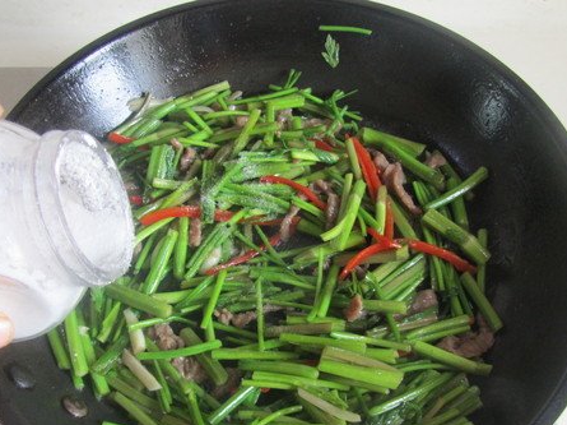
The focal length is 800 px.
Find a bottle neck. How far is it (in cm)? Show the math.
Location: (83, 207)
Edge pixels: (57, 130), (107, 282)
Apparent size = sqrt((107 - 57)^2 + (282 - 130)^2) = 160 px
Physical size: about 5.2 cm
Distance from the camera = focal length * physical size / apparent size = 800 * 5.2 / 160 = 26.0 cm
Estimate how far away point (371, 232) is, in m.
0.330
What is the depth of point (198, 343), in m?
0.315
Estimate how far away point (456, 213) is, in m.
0.341
